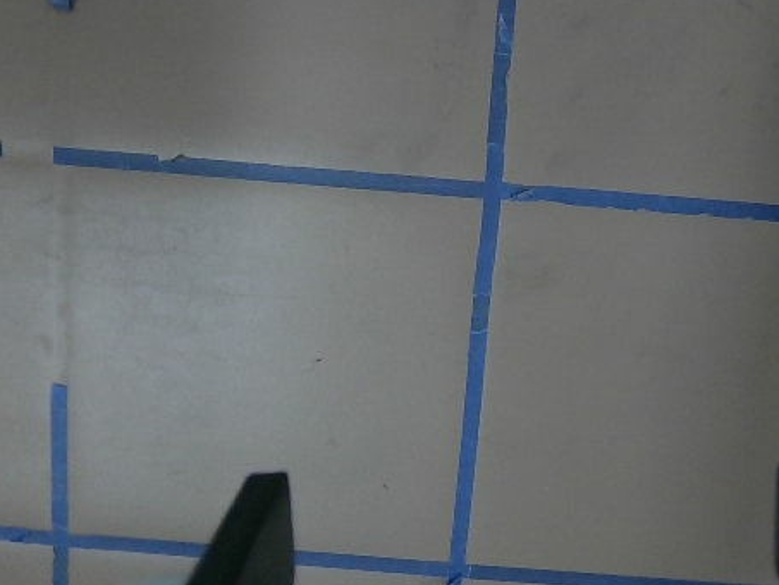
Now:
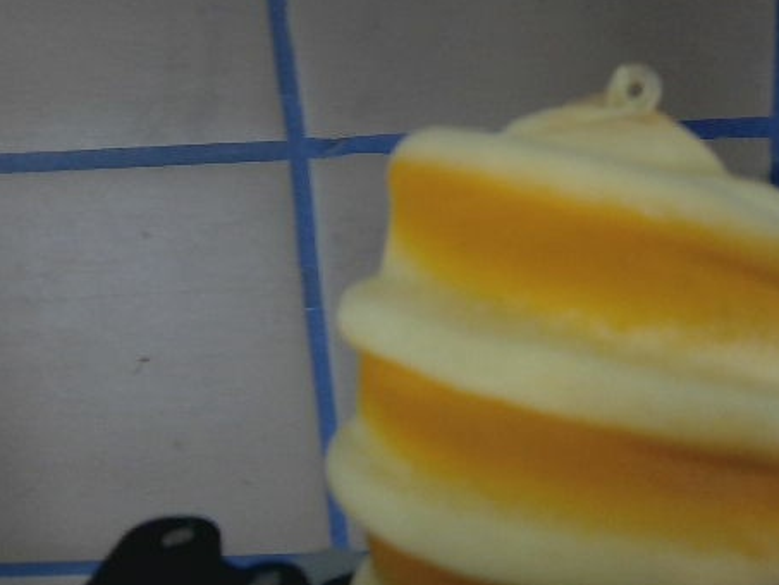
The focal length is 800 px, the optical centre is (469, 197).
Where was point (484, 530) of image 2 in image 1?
moved
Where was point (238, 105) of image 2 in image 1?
[448, 146]
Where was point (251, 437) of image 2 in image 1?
[399, 444]
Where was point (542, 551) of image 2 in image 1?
moved
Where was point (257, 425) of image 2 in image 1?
[406, 433]
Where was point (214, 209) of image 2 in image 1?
[409, 232]
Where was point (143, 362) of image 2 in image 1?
[317, 361]
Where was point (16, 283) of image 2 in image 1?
[220, 275]
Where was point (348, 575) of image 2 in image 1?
on the gripper
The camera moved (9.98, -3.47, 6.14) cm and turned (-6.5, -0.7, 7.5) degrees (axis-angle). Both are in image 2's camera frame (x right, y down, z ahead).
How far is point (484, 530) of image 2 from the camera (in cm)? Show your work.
Match in image 1: it moved, so can't triangulate
Depth ≈ 10.3 cm
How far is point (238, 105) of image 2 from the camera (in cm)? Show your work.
Match in image 1: (448, 146)
Lens distortion: small
With the camera's turn undone = (448, 146) rotated by (6.5, 0.7, -7.5) degrees = (445, 57)
Shift in x = 445 − 238 = 207 px
Pixels from centre = 445 − 469 = -24 px
Depth = (focal length × move right − pixels from centre × move ahead) / shift = (800 × 9.98 − (-24) × 6.14) / 207 = (7984 − (-147.36)) / 207 = 8131.36 / 207 = 39.3 cm
